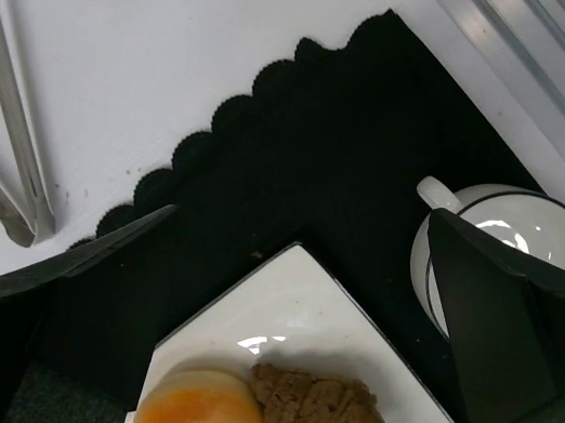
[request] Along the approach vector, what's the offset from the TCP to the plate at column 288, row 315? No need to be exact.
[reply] 1 inch or so.
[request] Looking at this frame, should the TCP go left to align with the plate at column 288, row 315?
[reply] Yes.
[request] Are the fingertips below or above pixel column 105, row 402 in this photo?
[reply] In the photo, the fingertips are above pixel column 105, row 402.
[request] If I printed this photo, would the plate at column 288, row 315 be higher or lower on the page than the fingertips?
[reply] In the photo, the plate at column 288, row 315 appears lower than the fingertips.
